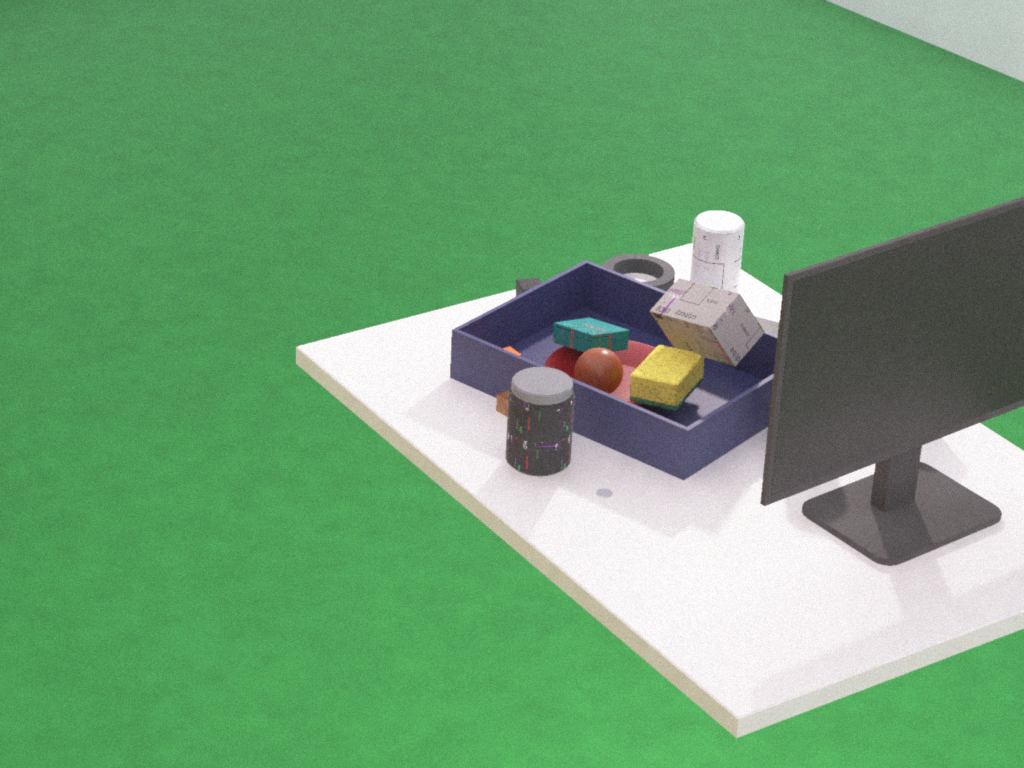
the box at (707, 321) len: 0.15 m
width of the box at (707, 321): 0.10 m
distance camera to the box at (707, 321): 3.53 m
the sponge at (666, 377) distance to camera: 3.55 m
